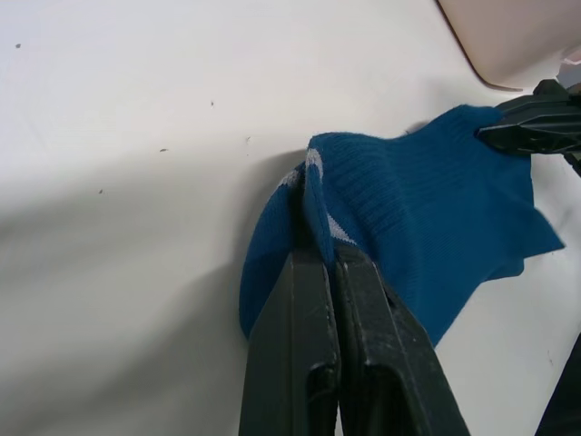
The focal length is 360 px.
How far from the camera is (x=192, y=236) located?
4.55 inches

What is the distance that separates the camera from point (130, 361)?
3.67 inches

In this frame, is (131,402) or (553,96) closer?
(131,402)

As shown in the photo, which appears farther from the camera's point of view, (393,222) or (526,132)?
(526,132)

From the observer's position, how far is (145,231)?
0.356 ft

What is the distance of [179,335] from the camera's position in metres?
0.101

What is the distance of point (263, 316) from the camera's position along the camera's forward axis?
6.7 centimetres

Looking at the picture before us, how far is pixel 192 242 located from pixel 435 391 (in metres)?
0.083

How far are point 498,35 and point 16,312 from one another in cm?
36.2

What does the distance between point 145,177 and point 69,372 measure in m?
0.059

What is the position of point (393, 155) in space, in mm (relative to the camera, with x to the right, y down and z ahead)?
(45, -25, 157)

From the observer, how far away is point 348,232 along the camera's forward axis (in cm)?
11.6

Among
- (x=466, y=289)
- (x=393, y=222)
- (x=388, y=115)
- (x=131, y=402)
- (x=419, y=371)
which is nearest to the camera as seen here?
(x=419, y=371)

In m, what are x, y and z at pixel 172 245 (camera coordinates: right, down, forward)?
(-0.037, 0.010, 0.111)

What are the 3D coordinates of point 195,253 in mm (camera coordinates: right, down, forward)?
(-30, 13, 113)

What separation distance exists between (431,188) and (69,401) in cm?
15.6

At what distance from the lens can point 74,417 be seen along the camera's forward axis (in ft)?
0.277

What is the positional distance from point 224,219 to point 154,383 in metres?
0.055

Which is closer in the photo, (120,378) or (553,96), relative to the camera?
(120,378)

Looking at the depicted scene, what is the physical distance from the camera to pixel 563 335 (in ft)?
0.813

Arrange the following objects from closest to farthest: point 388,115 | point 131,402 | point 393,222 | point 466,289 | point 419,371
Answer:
1. point 419,371
2. point 131,402
3. point 393,222
4. point 466,289
5. point 388,115

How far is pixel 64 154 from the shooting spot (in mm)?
105

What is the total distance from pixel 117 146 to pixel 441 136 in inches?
6.18
